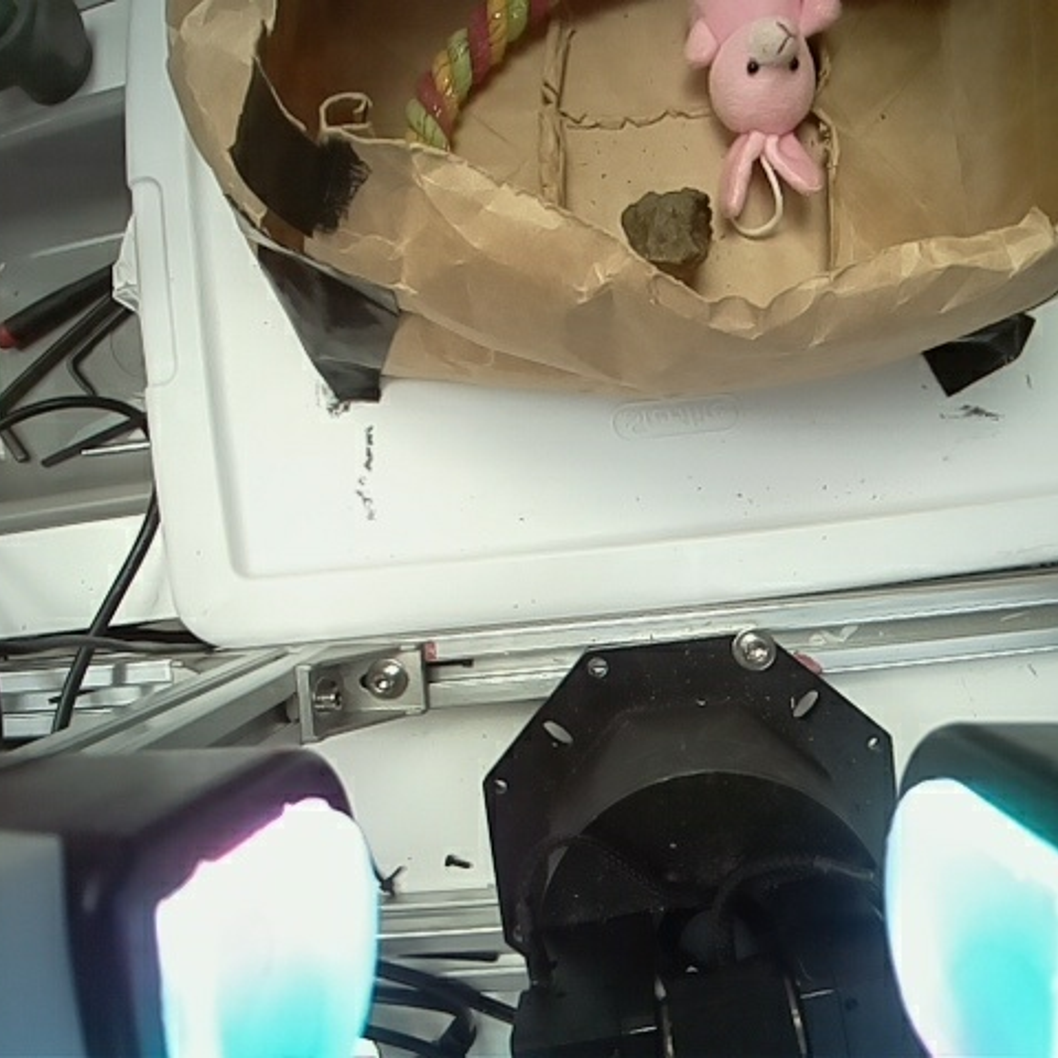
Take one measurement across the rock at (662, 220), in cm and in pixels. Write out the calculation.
Actual size ≈ 3.3 cm
Edges: (632, 204), (709, 246)
Size in the image = √((709 - 632)² + (246 - 204)²) = 88 px
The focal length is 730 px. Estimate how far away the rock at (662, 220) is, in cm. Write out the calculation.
Distance from the camera = focal length × actual size / size in the image = 730 × 3.3 / 88 = 27.4 cm
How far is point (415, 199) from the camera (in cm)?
15.8
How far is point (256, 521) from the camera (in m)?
0.288
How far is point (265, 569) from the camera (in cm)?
28.8
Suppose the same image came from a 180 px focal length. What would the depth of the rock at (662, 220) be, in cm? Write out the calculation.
Distance from the camera = focal length × actual size / size in the image = 180 × 3.3 / 88 = 6.8 cm
